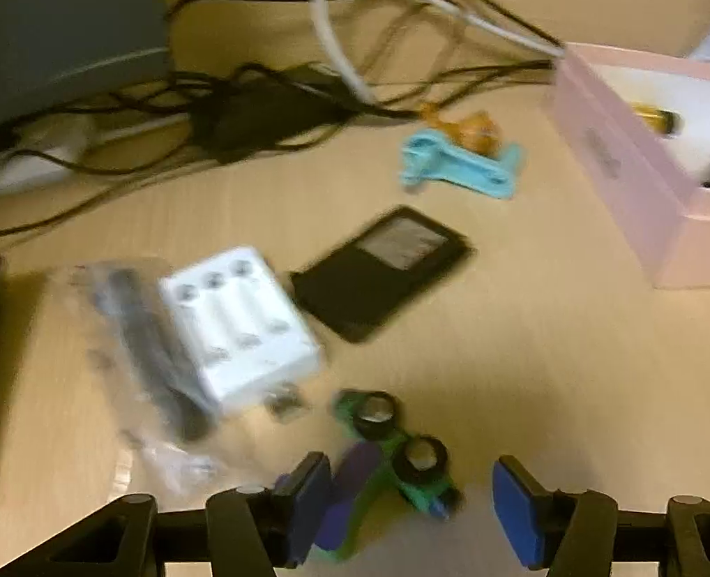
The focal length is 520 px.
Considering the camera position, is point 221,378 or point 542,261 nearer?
point 221,378

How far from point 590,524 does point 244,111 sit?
31.1cm

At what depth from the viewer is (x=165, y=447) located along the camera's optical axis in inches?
7.48

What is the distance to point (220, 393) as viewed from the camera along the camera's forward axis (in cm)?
19.2

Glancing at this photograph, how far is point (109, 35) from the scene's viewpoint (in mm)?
216

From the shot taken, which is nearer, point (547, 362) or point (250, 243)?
point (547, 362)

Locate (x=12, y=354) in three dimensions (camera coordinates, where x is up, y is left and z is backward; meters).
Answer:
(-0.028, 0.177, -0.227)

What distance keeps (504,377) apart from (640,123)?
0.163 m

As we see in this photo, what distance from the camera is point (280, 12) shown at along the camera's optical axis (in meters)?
0.352

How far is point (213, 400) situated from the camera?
0.194 m

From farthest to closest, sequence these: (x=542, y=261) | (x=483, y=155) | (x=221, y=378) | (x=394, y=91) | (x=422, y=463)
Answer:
(x=394, y=91)
(x=483, y=155)
(x=542, y=261)
(x=221, y=378)
(x=422, y=463)

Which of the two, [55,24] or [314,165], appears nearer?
[55,24]

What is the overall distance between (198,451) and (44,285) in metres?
0.154

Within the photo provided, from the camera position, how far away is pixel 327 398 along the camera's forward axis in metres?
0.207

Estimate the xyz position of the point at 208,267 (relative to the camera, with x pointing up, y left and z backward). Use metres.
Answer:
(0.011, 0.068, -0.240)

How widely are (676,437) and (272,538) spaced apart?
180 mm

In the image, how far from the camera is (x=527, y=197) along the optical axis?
0.989 ft

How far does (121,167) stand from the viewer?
0.335 m

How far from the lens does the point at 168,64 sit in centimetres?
23.1

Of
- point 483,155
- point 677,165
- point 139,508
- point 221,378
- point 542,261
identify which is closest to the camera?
point 139,508

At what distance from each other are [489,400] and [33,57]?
27.4 cm

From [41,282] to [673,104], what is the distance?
18.58 inches

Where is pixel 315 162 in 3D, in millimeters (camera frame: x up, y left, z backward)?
(80, 26, -329)
